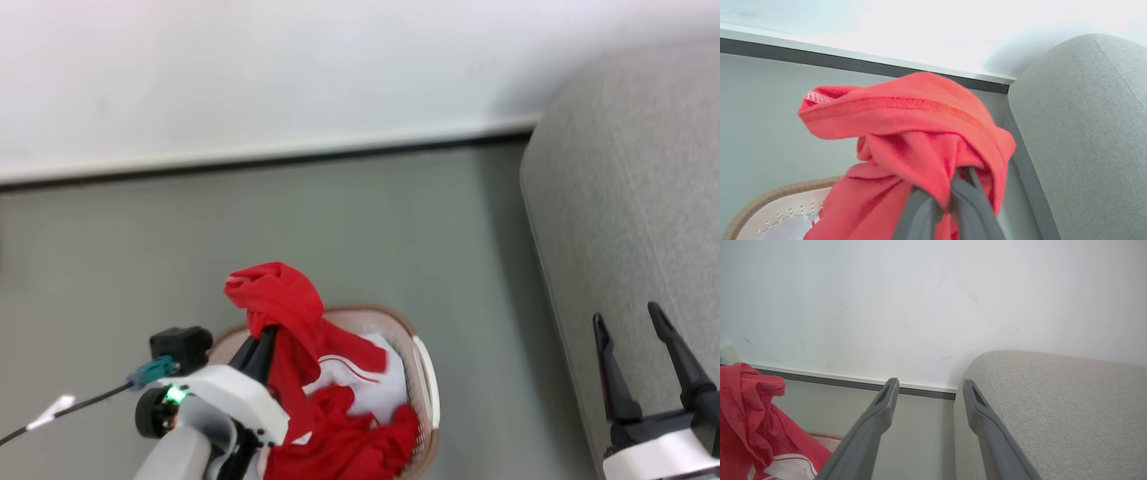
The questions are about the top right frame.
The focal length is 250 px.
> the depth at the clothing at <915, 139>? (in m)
about 0.089 m
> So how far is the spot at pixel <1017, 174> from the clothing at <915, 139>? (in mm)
about 590 mm
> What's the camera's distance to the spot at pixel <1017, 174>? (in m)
about 0.618 m
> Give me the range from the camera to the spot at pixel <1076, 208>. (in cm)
about 41.7 cm
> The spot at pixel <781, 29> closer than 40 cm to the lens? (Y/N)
N
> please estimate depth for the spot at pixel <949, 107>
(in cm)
about 9.2 cm
